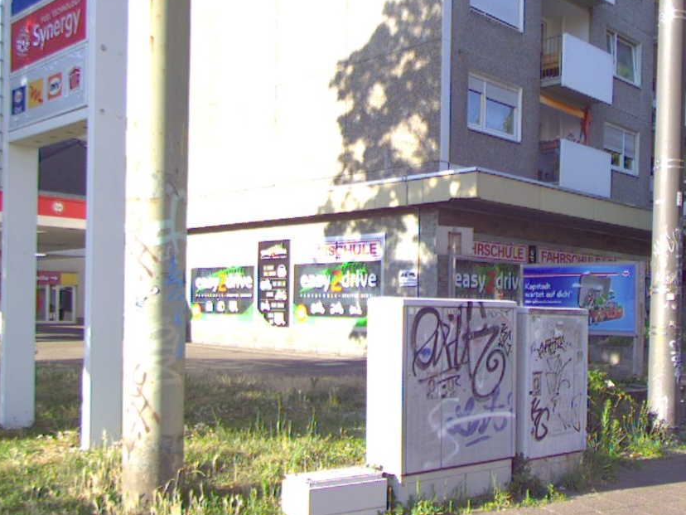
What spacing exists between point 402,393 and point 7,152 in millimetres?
4835

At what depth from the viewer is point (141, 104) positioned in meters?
5.12

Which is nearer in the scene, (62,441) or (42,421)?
(62,441)

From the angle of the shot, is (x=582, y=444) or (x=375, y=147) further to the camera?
(x=375, y=147)

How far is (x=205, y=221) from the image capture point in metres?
25.6

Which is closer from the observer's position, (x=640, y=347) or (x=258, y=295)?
(x=640, y=347)

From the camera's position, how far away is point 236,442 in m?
6.59

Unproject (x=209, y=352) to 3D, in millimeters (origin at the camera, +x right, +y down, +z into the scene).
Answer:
(-3426, 2355, 21404)

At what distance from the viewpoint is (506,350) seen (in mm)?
5908

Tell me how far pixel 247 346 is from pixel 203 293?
294 centimetres

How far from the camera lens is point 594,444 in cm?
694

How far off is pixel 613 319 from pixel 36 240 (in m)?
6.97

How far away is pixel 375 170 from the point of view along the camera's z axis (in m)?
20.8

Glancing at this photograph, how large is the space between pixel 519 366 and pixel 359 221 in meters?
15.3

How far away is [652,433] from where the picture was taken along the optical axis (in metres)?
8.11

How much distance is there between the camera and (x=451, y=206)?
19.5 m

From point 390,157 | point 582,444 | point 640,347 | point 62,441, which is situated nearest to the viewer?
point 582,444

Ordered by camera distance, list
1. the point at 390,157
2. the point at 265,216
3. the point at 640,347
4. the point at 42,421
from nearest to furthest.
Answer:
1. the point at 42,421
2. the point at 640,347
3. the point at 390,157
4. the point at 265,216

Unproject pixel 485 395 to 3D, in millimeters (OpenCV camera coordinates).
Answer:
(1019, 941, 5742)

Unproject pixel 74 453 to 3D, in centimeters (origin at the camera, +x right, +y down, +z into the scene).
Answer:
(-203, 144, 631)

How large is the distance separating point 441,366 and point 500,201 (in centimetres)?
1410

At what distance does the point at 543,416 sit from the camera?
20.1 feet

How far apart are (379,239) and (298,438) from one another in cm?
1402
